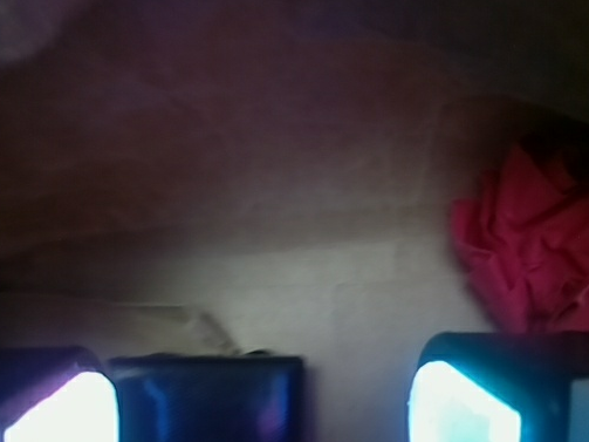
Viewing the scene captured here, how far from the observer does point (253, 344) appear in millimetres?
112

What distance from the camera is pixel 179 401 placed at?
3.21 inches

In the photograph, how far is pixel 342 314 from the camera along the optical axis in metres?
0.113

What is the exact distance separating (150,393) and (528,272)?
87 mm

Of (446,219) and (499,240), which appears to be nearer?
(499,240)

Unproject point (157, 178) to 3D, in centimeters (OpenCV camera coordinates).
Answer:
(-3.7, -1.2, 10.2)

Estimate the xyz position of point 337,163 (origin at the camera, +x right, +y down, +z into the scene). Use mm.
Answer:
(12, -15, 106)

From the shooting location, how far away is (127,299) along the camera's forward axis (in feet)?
0.375

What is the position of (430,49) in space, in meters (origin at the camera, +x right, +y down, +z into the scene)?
(0.026, -0.033, 0.076)

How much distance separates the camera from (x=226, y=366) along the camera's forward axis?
3.36 inches

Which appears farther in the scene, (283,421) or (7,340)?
(7,340)

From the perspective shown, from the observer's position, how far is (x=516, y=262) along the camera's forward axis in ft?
0.291

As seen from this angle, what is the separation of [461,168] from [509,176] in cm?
1.4

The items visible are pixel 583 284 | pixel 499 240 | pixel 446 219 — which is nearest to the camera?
pixel 583 284

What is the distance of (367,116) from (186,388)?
0.076 m

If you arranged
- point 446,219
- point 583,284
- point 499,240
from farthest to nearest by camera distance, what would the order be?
point 446,219
point 499,240
point 583,284

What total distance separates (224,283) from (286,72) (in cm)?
6.3

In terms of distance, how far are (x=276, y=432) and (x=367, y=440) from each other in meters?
0.033

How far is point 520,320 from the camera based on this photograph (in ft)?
0.288

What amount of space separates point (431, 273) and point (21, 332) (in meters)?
0.129

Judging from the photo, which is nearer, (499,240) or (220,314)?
(499,240)

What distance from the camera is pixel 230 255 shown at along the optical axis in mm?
116

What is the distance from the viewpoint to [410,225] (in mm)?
114
